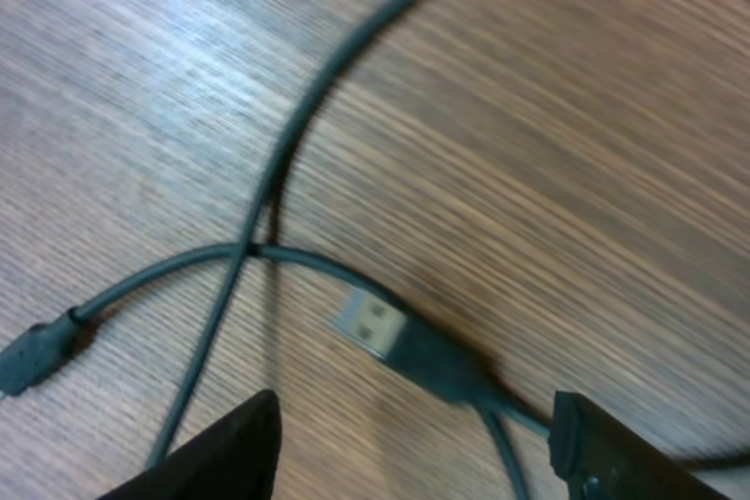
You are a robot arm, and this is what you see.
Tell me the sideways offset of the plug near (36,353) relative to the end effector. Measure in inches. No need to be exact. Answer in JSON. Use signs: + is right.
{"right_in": -4}
